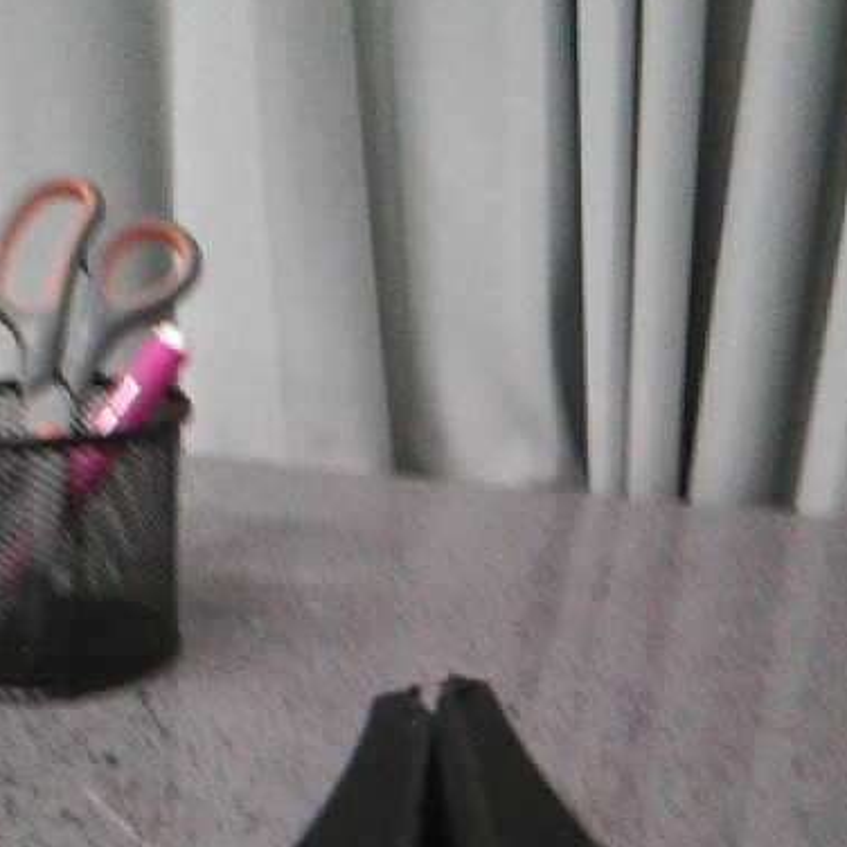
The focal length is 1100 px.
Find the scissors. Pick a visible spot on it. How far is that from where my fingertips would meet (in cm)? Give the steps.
Where the fingertips would meet: pixel (445, 769), depth ≈ 11.7 cm
Scissors: pixel (61, 352), depth ≈ 41.3 cm
Forward = object depth − fingertip depth = 41.3 − 11.7 = 29.6 cm
Right of the fingertips ≈ -14.1 cm
Down from the fingertips ≈ -7.6 cm
Total distance = √(forward² + right² + down²) = √(29.6² + (-14.1)² + (-7.6)²) = 33.7 cm
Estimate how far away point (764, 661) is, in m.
0.424
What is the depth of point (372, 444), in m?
0.648
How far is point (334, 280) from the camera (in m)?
0.615
